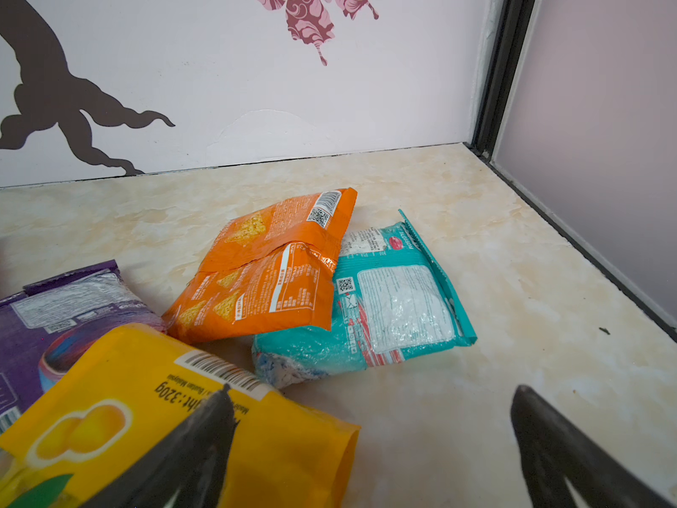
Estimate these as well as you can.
What distance is the teal packet at (397, 311) from the robot's fingertips? A rough figure will do. Say it as you would aloud. Ten centimetres.
Would you say the bag at (260, 286) is less than 9 centimetres from the gripper's fingertips? Answer yes or no. No.
To center the gripper on the purple packet at (37, 329), go left or right? Left.
How far is it, along the gripper's heading, from the fingertips to the purple packet at (37, 329)? A rough figure will do. Say it as you would aloud. Seven centimetres.
